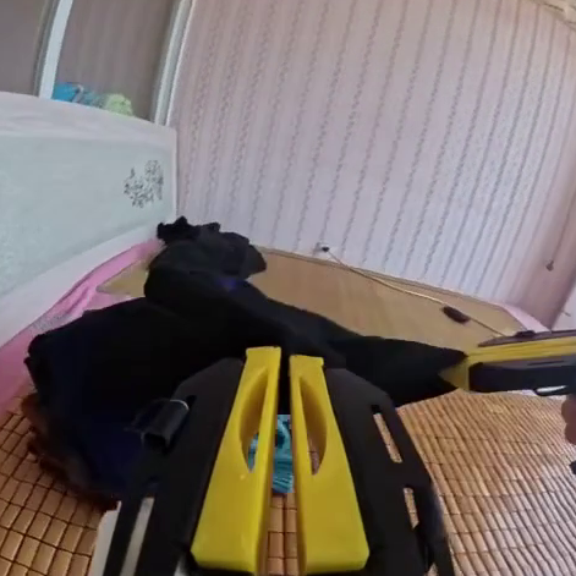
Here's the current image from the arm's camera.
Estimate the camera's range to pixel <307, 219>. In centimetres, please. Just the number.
263.5

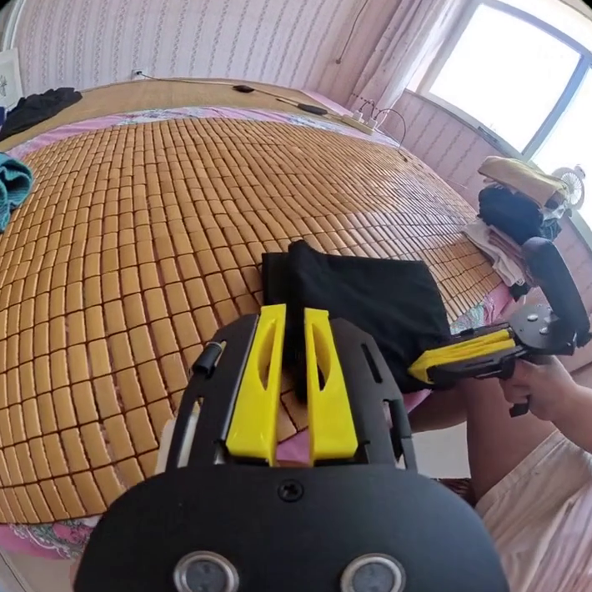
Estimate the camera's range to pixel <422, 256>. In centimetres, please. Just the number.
63.5

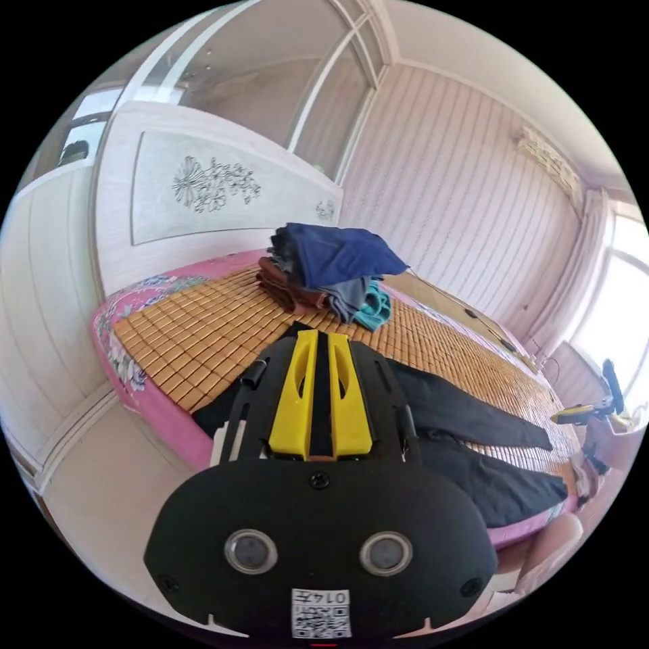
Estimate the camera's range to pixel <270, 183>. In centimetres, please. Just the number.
101.4

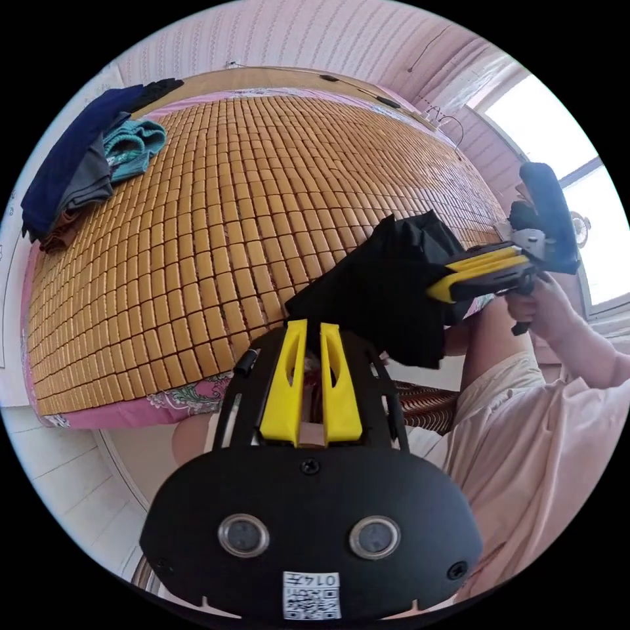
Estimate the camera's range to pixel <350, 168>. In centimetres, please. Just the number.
45.3

